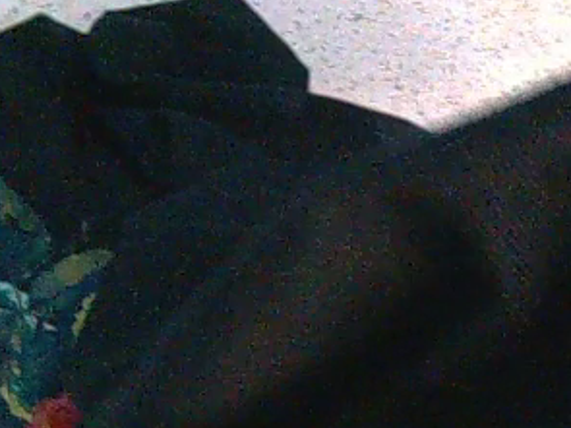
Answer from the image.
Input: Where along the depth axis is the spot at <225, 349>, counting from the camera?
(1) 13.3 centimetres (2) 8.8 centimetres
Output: (2) 8.8 centimetres
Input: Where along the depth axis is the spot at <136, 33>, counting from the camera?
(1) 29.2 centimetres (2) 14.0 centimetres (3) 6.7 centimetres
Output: (1) 29.2 centimetres
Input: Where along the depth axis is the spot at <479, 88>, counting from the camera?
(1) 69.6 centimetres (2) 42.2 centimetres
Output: (2) 42.2 centimetres
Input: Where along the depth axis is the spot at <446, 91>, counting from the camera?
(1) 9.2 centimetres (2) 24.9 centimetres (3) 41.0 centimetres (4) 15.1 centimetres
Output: (3) 41.0 centimetres
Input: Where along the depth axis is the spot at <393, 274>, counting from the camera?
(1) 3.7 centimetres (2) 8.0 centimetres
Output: (2) 8.0 centimetres
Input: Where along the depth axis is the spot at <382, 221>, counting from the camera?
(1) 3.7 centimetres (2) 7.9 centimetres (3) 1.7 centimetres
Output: (2) 7.9 centimetres
